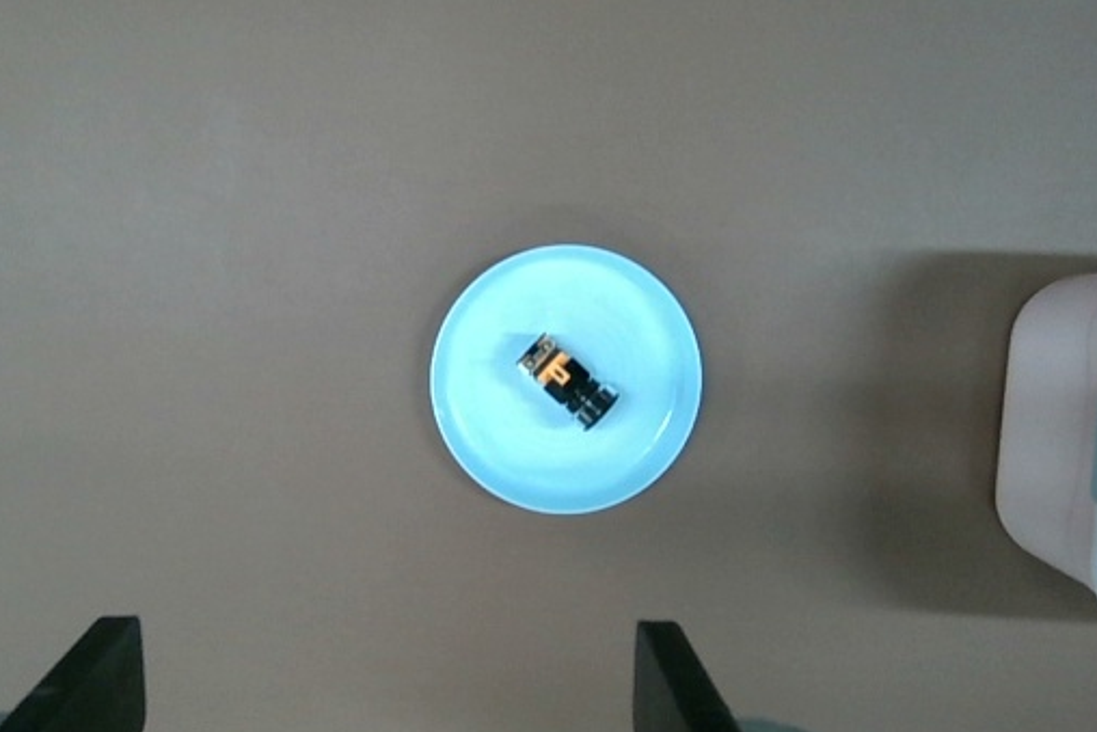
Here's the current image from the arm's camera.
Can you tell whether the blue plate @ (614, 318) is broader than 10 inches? No.
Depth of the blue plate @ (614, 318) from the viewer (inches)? 23.0 inches.
